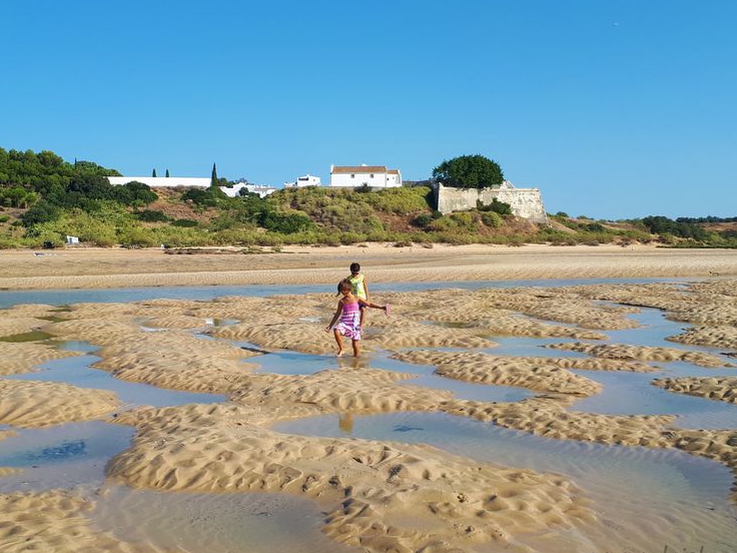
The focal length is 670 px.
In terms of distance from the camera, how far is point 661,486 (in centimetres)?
591

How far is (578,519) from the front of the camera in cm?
517

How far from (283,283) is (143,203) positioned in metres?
34.1

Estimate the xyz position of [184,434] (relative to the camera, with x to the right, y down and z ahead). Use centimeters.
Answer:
(-192, 165, 694)

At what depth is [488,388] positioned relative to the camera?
9689mm

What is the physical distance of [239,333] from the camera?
1431 cm

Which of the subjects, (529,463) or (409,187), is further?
(409,187)

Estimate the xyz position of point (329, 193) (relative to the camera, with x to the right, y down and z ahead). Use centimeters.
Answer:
(-375, -799, 6448)

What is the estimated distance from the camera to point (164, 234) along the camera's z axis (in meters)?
42.0

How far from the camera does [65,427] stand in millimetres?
7778

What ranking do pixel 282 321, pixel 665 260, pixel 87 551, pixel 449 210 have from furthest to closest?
pixel 449 210
pixel 665 260
pixel 282 321
pixel 87 551

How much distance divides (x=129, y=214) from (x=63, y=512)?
49.0 metres

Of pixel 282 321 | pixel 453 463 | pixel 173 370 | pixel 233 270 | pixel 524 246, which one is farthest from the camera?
pixel 524 246

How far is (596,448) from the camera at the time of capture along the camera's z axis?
272 inches

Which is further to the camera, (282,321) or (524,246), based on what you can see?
(524,246)

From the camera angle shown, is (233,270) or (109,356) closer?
(109,356)

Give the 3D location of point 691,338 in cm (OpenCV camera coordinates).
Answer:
(646, 123, 1365)

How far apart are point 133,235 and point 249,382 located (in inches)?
1288

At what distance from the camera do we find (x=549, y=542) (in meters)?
4.76

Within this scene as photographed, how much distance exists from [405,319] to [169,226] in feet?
115

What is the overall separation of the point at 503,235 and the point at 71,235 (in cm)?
3227

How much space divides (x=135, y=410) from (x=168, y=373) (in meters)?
2.06

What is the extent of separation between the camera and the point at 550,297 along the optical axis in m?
21.7
